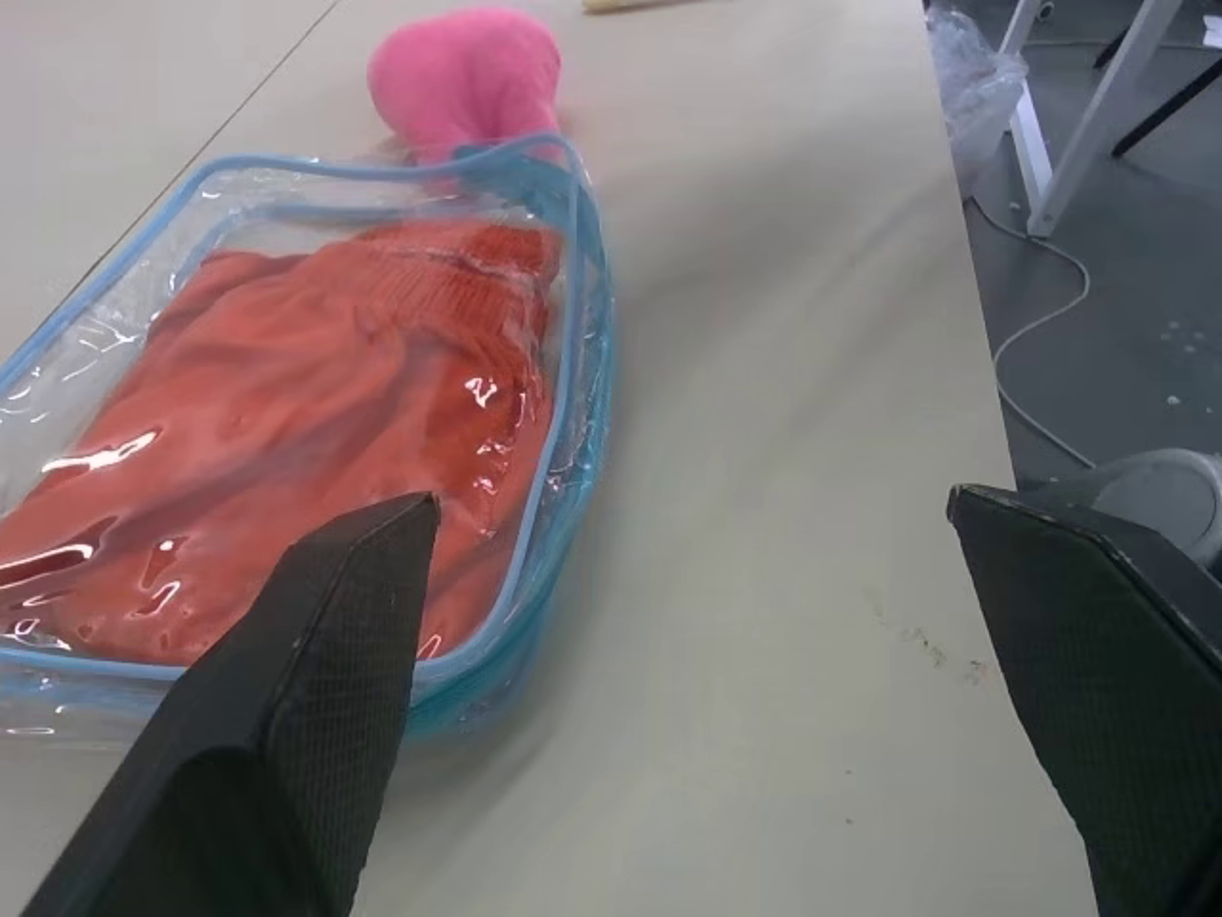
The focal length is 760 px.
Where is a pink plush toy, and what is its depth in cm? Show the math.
Location: (472, 75)
Opposite edges: (376, 107), (558, 55)
Span in pixels = √((558 − 376)² + (107 − 55)²) = 189 px
Real span ≈ 9.6 cm
Depth = focal length × real span / span in pixels = 760 × 9.6 / 189 = 38.6 cm
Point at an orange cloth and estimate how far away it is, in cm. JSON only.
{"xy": [302, 390], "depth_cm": 23.5}
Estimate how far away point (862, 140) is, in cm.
41.5
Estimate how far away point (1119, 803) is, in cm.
6.8
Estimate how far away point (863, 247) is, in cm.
35.4
